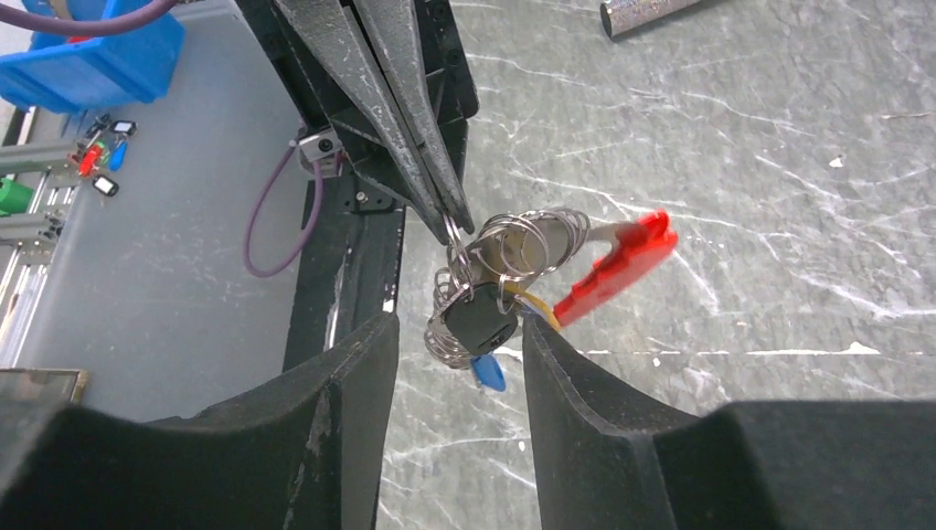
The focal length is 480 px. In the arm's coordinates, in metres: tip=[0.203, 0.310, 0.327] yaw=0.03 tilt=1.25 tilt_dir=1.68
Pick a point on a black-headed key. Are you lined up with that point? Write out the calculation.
Black-headed key: at (478, 320)
Going straight down, the gripper lands at: (458, 322)
Error right in the picture: about 0.006 m
Error up in the picture: about 0.001 m
Picture right, in the arm's axes = (cos(yaw), sin(yaw)) = (cos(0.03), sin(0.03)) = (1.000, 0.030)
Picture up, in the arm's axes = (-sin(yaw), cos(yaw)) = (-0.030, 1.000)
Move = error right * picture right + error up * picture up = 0.006 * (1.000, 0.030) + 0.001 * (-0.030, 1.000) = (0.006, 0.001) m
Goal = tip + move = (0.203, 0.310) + (0.006, 0.001) = (0.209, 0.311) m
Distance to move = sqrt(0.006^2 + 0.001^2) = 0.006 m
Lined up (within 0.02 m)? 0.006 < 0.02, so yes
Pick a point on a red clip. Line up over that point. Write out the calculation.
Red clip: at (612, 265)
Going straight down, the gripper lands at: (458, 322)
Error right in the picture: about 0.050 m
Error up in the picture: about 0.031 m
Picture right, in the arm's axes = (cos(yaw), sin(yaw)) = (cos(0.03), sin(0.03)) = (1.000, 0.030)
Picture up, in the arm's axes = (-sin(yaw), cos(yaw)) = (-0.030, 1.000)
Move = error right * picture right + error up * picture up = 0.050 * (1.000, 0.030) + 0.031 * (-0.030, 1.000) = (0.049, 0.033) m
Goal = tip + move = (0.203, 0.310) + (0.049, 0.033) = (0.252, 0.343) m
Distance to move = sqrt(0.049^2 + 0.033^2) = 0.059 m
Already lined up (within 0.02 m)? 0.059 >= 0.02, so no
